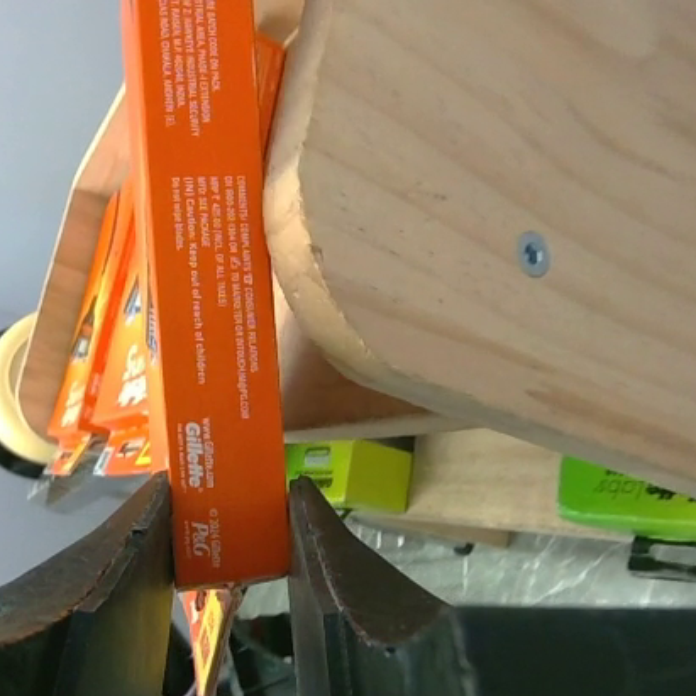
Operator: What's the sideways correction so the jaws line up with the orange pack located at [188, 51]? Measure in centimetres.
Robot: Close to 0.8 centimetres left.
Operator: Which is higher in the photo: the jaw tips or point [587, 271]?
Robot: In the photo, point [587, 271] appears higher than the jaw tips.
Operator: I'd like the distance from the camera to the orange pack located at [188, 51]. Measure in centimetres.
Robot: Maybe 12.9 centimetres.
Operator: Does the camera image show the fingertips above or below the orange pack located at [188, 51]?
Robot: In the camera image, the fingertips are below the orange pack located at [188, 51].
